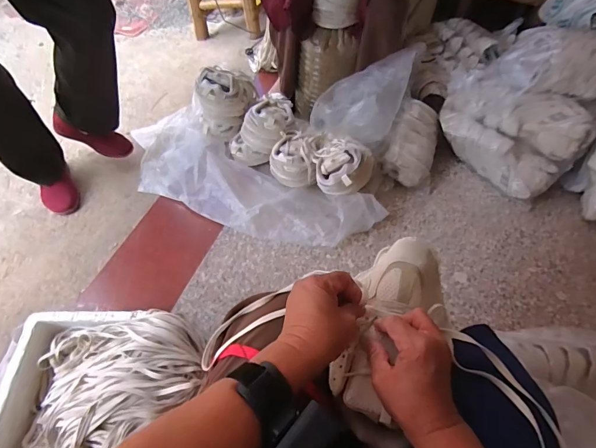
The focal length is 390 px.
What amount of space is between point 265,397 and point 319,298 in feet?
0.332

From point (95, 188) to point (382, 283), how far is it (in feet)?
3.324

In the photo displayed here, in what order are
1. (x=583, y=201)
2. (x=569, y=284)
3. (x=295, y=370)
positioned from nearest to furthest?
(x=295, y=370) → (x=569, y=284) → (x=583, y=201)

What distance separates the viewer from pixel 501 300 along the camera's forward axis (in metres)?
0.949

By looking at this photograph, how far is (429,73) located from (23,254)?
1.307 meters

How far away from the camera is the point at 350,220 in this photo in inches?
41.26

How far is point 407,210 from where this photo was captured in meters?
1.089

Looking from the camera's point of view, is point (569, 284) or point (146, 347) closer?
point (146, 347)

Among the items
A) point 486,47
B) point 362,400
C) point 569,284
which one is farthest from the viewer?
point 486,47

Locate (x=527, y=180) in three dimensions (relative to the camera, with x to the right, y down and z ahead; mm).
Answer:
(643, -123, 1074)

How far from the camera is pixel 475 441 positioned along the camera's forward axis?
33.9 centimetres

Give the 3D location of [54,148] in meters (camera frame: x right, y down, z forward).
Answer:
(-0.671, -0.208, 1.066)

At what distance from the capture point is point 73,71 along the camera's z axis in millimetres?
940

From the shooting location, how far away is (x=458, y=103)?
1131mm

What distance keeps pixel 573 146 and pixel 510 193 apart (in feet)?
0.634

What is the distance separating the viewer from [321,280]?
390mm

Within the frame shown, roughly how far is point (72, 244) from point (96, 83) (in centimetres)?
42.6

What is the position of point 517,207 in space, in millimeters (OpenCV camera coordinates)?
(643, -47, 1121)

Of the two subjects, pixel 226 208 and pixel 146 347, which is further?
pixel 226 208

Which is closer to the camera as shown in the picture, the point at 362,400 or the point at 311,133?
the point at 362,400

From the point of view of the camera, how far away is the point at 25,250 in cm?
103.7

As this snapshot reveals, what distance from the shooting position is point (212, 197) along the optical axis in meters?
1.063

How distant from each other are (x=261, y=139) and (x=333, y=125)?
8.17 inches
